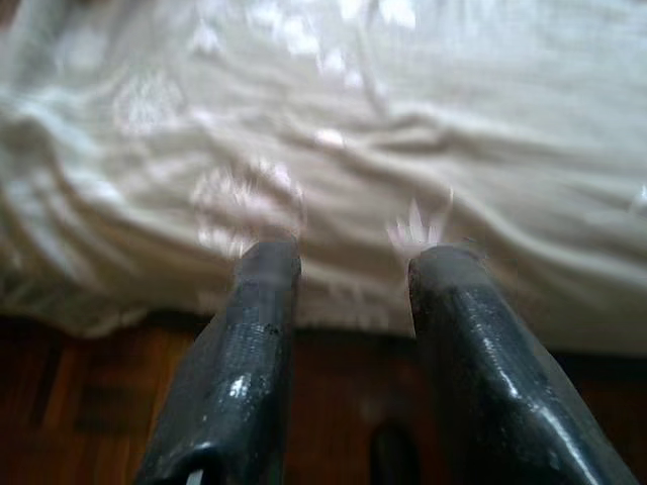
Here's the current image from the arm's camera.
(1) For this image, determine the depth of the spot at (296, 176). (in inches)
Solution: The depth is 11.9 inches.
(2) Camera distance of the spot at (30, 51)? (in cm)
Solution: That's 33.4 centimeters.
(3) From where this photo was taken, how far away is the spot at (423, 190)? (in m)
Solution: Maybe 0.296 meters.
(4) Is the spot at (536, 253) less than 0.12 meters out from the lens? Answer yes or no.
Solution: No
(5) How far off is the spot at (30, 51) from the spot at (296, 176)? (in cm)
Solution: Best guess: 24.8 centimeters.
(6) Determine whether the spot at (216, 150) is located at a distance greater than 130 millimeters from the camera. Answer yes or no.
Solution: Yes
